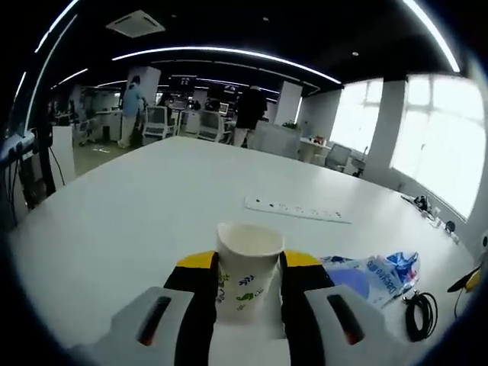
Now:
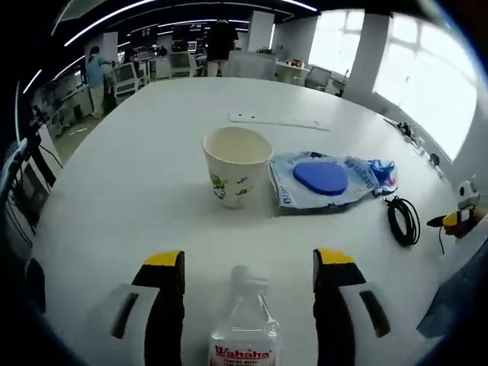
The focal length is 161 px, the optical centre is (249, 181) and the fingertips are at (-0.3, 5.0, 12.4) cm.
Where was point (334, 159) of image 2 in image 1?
[356, 263]
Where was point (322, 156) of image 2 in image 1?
[344, 260]
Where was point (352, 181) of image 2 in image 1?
[373, 288]
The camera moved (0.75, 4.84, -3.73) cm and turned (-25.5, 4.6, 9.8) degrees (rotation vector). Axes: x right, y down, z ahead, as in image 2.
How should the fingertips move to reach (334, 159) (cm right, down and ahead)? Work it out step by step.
Same point in image 1: (356, 263)
Lens distortion: too large to triangulate
Estimated depth: about 29.7 cm
Right of the camera: about 17.5 cm
Down from the camera: about -4.4 cm
From the fingertips = (right, down, depth) - fingertips = (17.5, -4.4, 29.7) - (-0.3, 5.0, 12.4) = (17.8, -9.4, 17.3) cm
Would the fingertips close on that exact spot? no
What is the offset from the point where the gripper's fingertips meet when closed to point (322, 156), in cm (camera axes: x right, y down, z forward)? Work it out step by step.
Same point in image 1: (344, 260)
Lens distortion: too large to triangulate
Estimated depth: about 29.7 cm
Right of the camera: about 14.7 cm
Down from the camera: about -4.9 cm
From the fingertips = (right, down, depth) - fingertips = (14.7, -4.9, 29.7) - (-0.3, 5.0, 12.4) = (15.0, -9.9, 17.3) cm
Would the fingertips close on that exact spot? no
